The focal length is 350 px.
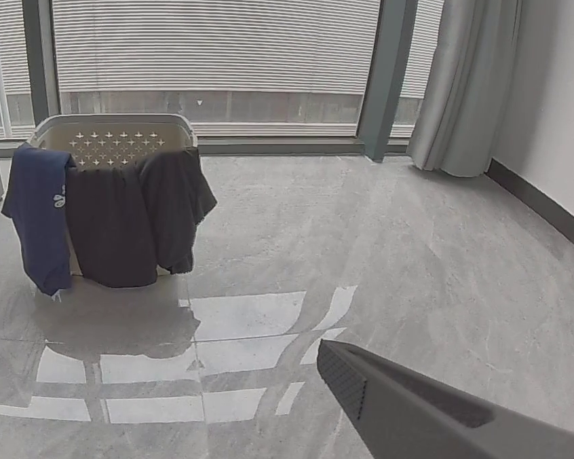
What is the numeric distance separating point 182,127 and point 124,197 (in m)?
0.281

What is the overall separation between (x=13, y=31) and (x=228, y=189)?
105.0 centimetres

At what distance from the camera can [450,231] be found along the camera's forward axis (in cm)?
133.6

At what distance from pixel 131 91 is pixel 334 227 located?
953 mm

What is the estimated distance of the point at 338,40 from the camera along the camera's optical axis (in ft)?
4.916

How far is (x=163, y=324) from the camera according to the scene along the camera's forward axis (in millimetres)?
754

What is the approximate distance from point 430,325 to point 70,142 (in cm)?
104.5

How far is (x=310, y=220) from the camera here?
1.221 meters

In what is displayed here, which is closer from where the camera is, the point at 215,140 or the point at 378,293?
the point at 378,293

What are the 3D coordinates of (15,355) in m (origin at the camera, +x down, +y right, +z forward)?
(0.287, -0.517, 0.566)

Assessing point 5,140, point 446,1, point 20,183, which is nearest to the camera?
point 20,183

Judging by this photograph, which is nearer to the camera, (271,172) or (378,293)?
(378,293)

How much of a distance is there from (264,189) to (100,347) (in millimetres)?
843

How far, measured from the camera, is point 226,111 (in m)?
1.499

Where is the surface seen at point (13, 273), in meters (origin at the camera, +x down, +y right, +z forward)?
(0.141, -0.668, 0.720)

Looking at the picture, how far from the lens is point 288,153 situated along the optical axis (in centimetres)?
163.5

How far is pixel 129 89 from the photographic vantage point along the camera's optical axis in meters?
1.270

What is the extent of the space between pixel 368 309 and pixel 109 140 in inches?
31.38

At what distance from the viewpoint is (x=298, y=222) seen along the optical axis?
1.198 m

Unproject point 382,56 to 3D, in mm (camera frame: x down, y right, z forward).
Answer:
(-745, 471, 1544)

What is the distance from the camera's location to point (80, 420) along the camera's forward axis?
52.8cm

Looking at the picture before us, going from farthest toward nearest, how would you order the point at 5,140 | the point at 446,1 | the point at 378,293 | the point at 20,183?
the point at 446,1 → the point at 5,140 → the point at 378,293 → the point at 20,183

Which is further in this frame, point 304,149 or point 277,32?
point 304,149
